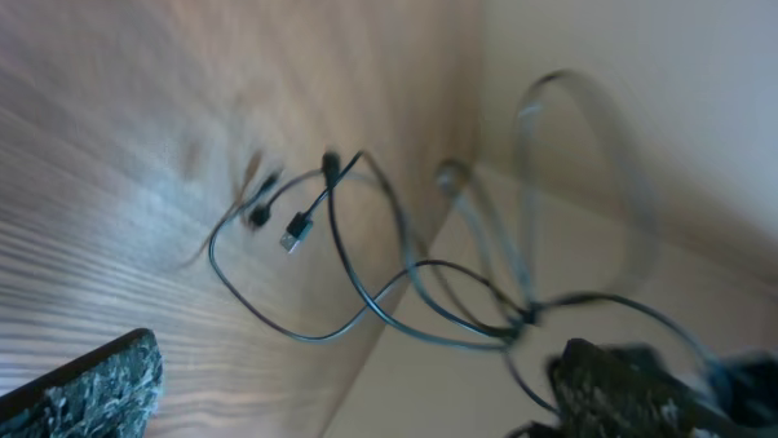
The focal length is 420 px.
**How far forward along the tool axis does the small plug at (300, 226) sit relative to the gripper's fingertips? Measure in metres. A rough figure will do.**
0.30

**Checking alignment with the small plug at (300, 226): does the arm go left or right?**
left

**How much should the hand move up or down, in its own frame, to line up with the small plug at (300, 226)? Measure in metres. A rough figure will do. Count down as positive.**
0.13

